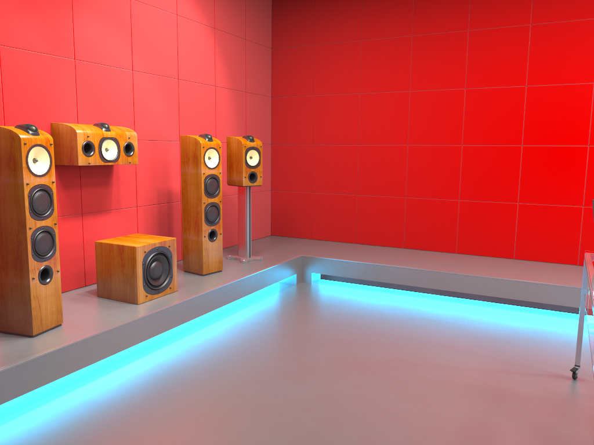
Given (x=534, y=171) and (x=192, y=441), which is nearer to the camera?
(x=192, y=441)

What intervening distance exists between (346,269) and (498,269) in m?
1.24

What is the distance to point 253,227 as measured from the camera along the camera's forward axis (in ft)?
17.6

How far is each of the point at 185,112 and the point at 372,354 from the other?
8.27 ft

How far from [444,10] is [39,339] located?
4121 millimetres

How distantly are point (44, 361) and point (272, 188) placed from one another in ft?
11.6

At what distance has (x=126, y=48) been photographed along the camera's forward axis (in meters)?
3.67

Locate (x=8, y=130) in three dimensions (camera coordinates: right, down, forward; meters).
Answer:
(-1.37, -0.43, 2.43)

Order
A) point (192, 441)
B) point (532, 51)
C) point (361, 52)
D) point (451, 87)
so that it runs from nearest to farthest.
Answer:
point (192, 441) < point (532, 51) < point (451, 87) < point (361, 52)

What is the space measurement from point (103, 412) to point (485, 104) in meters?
3.86

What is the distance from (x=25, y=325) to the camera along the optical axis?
101 inches

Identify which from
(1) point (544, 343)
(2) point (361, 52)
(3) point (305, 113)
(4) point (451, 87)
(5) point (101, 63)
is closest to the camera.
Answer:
(1) point (544, 343)

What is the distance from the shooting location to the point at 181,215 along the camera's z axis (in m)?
4.34

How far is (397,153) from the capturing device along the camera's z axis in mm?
4937

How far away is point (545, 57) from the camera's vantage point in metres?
4.27

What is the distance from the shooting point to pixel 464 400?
2484 mm

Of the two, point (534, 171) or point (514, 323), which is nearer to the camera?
point (514, 323)

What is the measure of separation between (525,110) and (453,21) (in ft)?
3.34

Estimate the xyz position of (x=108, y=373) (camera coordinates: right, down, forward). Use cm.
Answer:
(-100, 80, 274)

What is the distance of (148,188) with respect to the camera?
13.0ft

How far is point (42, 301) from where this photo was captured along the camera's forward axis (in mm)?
2596

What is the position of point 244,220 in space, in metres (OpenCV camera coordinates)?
(-0.44, -0.02, 4.36)

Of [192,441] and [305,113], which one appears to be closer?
[192,441]
